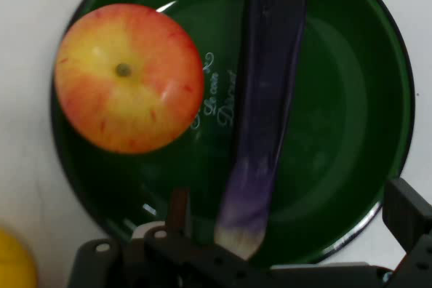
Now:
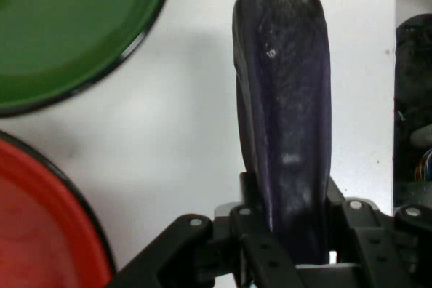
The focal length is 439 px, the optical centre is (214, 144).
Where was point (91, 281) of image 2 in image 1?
out of view
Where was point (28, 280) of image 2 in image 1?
out of view
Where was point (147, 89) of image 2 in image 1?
[361, 242]
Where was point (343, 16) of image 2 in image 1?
out of view
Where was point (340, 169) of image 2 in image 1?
out of view
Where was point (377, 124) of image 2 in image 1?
out of view
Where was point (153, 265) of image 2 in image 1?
on the gripper
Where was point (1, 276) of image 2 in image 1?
out of view
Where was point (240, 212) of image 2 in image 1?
on the gripper
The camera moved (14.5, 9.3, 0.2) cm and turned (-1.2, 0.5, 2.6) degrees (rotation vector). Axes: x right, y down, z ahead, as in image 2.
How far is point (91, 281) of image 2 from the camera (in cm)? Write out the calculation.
In image 1: out of view, so can't triangulate
Depth by eye ≈ 25.1 cm
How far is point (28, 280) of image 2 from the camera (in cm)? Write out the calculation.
In image 1: out of view, so can't triangulate
Depth by eye ≈ 26.7 cm
